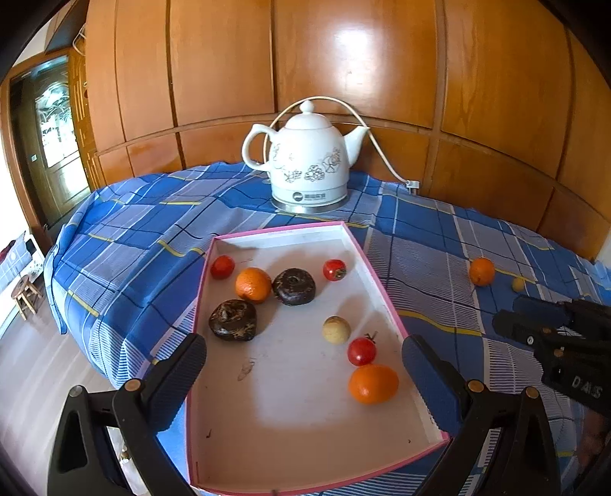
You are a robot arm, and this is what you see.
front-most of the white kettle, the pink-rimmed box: the pink-rimmed box
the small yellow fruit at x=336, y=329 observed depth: 7.9 inches
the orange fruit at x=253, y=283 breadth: 1.5 inches
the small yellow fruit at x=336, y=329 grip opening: 1.0 inches
